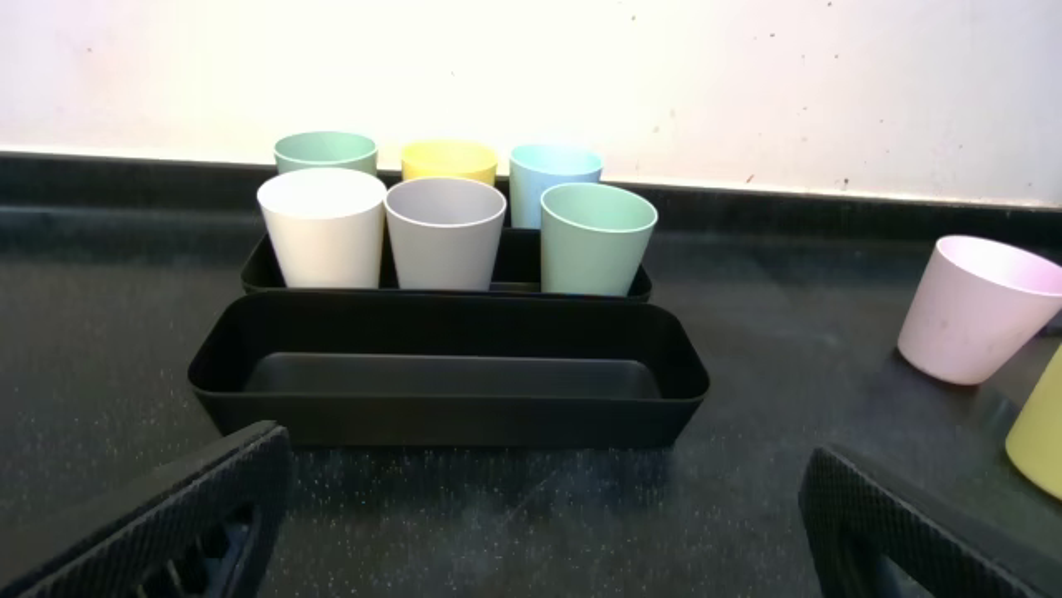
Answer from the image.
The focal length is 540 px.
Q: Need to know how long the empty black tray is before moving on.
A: It's about 27.7 centimeters long.
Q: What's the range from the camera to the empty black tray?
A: Approximately 34.1 centimeters.
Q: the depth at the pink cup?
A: Estimated at 34.7 centimeters.
